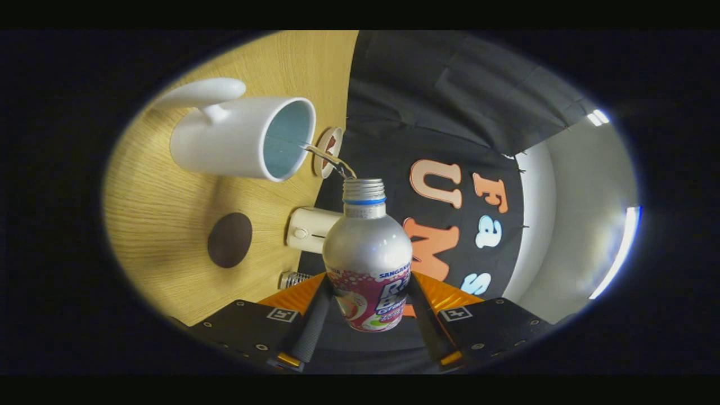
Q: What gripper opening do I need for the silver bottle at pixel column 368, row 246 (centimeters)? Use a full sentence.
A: Width-wise, the silver bottle at pixel column 368, row 246 comes in at 5.9 cm.
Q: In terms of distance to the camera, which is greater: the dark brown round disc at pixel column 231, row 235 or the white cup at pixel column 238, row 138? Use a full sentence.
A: Comparing how far the dark brown round disc at pixel column 231, row 235 and the white cup at pixel column 238, row 138 are from the camera, the farther is the dark brown round disc.
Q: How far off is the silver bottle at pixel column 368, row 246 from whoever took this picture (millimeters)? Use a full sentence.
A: The silver bottle at pixel column 368, row 246 lies at roughly 105 mm from the camera.
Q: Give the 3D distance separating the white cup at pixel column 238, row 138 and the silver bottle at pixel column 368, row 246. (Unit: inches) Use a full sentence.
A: The white cup at pixel column 238, row 138 and the silver bottle at pixel column 368, row 246 are 4.8 in apart.
